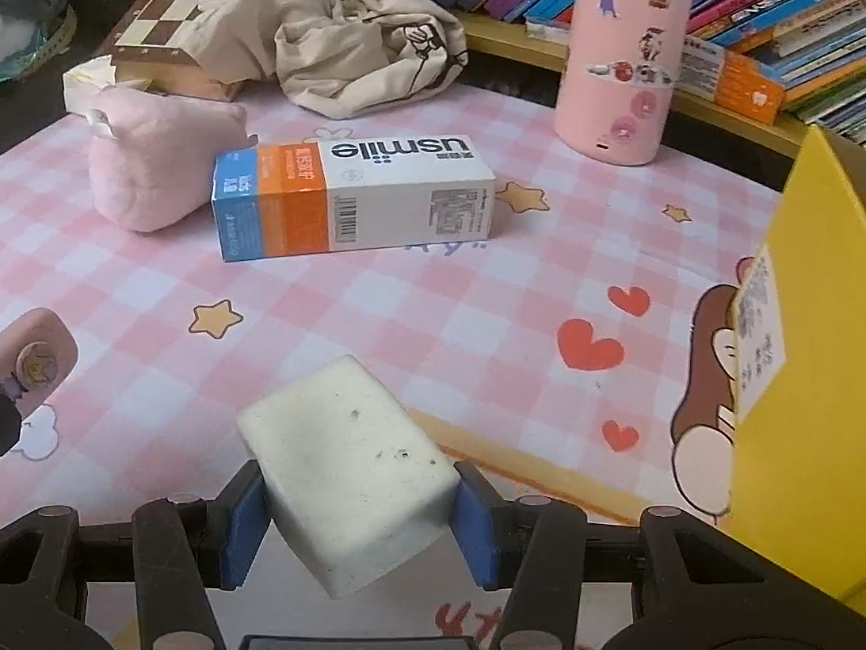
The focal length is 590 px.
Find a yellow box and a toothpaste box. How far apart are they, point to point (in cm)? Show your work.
Yellow box: at (852, 321), depth ~ 14.1 cm
Toothpaste box: at (352, 198), depth ~ 29.2 cm
Gap in the image plane ~ 17.3 cm
Depth gap = 29.2 - 14.1 = 15.1 cm
Straight-line distance = sqrt(gap in the image plane**2 + depth gap**2) = sqrt(17.3**2 + 15.1**2) = 23.0 cm
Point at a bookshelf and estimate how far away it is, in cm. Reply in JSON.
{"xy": [733, 4], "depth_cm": 37.7}
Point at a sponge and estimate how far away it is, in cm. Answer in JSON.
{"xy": [352, 468], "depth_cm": 13.2}
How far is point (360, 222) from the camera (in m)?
0.30
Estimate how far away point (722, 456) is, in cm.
21.9
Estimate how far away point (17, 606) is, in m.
0.06
